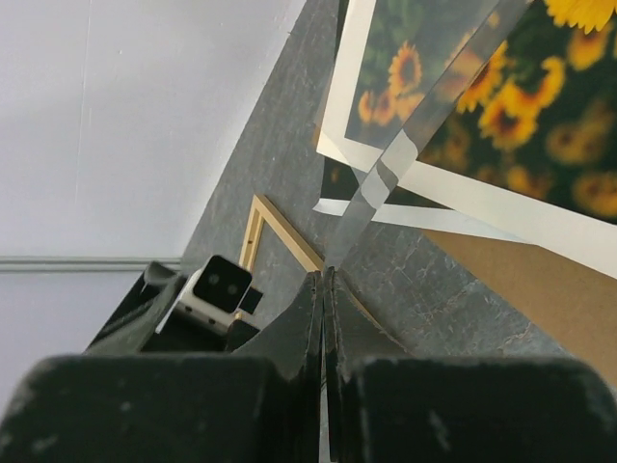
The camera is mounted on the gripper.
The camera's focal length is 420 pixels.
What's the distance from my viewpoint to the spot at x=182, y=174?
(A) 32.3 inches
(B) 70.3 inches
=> (A) 32.3 inches
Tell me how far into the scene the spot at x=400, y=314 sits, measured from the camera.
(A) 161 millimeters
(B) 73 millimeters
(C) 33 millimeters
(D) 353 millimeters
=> (D) 353 millimeters
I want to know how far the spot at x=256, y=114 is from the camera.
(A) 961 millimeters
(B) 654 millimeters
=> (B) 654 millimeters
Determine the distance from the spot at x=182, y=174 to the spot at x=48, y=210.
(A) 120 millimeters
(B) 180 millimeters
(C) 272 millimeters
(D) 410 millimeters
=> (C) 272 millimeters
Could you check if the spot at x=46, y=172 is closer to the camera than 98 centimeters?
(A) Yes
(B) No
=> (A) Yes
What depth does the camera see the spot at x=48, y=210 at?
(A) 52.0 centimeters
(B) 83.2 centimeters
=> (B) 83.2 centimeters
